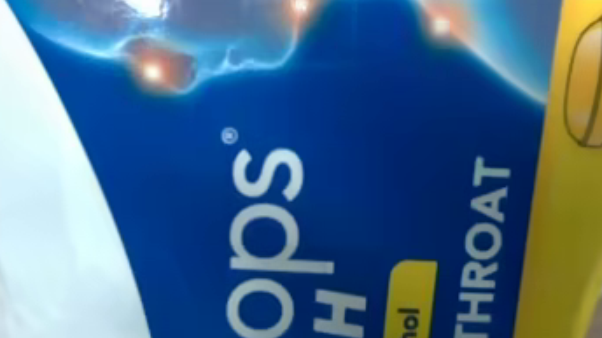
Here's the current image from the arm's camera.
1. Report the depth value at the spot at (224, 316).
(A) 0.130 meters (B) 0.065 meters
B
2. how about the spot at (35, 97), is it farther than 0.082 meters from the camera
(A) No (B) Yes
A
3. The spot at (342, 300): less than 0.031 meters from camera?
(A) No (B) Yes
A
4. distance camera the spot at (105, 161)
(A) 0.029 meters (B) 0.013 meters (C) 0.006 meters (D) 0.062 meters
D
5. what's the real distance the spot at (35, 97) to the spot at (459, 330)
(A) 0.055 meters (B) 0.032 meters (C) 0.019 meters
A
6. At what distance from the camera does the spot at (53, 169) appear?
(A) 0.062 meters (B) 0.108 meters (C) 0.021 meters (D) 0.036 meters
A
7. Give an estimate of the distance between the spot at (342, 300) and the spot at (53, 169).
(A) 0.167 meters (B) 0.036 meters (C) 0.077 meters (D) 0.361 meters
B
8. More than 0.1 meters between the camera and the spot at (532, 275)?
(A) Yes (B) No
B
